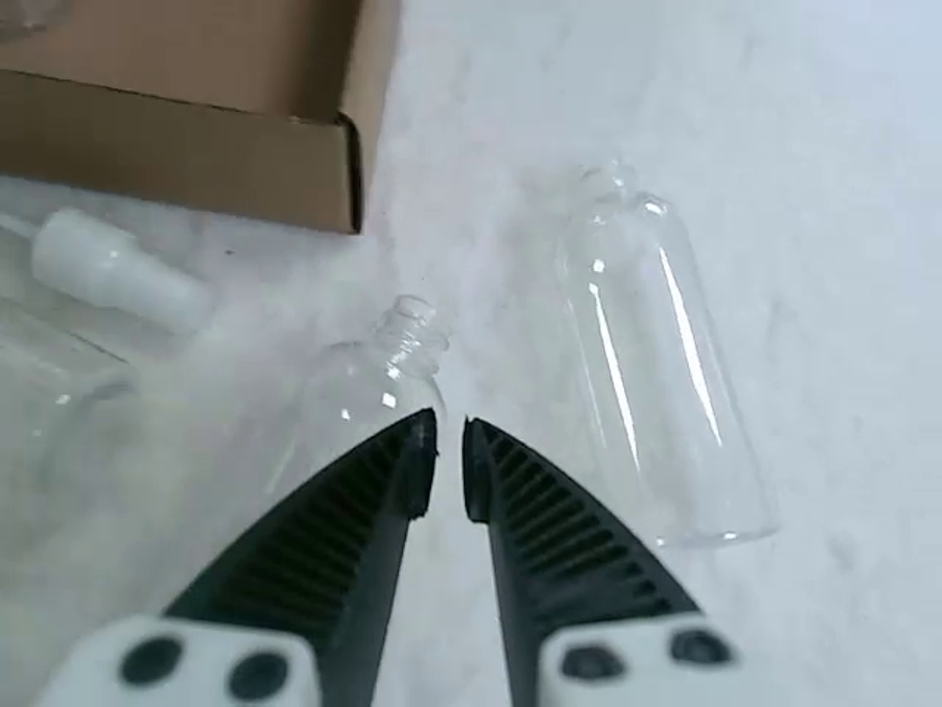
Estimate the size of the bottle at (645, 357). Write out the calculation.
Physical size ≈ 12.1 cm
Edges: (587, 172), (704, 543)
Size in the image = √((704 - 587)² + (543 - 172)²) = 389 px
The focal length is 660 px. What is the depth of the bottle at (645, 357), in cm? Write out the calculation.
Depth = focal length · physical size / size in the image = 660 · 12.1 / 389 = 20.5 cm
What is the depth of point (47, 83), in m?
0.145
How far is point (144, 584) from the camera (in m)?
0.163
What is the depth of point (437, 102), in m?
0.222
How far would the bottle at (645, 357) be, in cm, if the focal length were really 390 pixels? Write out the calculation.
Depth = focal length · physical size / size in the image = 390 · 12.1 / 389 = 12.1 cm
